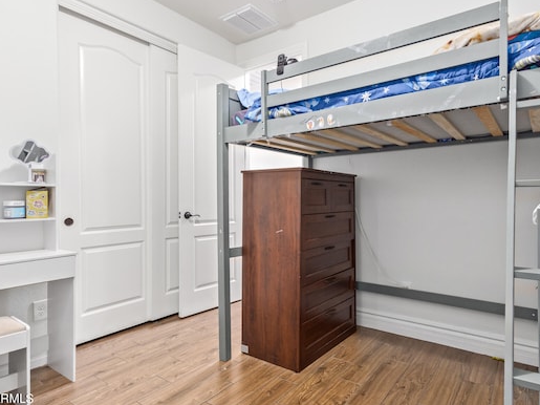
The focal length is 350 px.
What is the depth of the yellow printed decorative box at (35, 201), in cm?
215.2
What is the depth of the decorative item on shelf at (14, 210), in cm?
208.6
